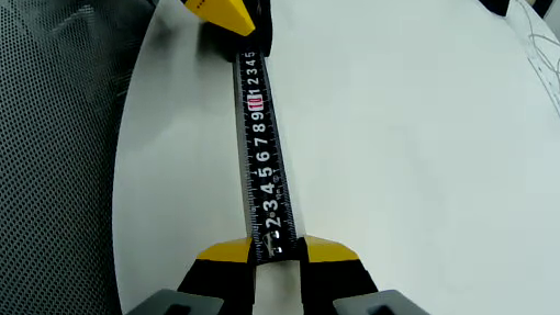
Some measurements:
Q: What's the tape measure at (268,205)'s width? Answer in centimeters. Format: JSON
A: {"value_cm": 2.4}
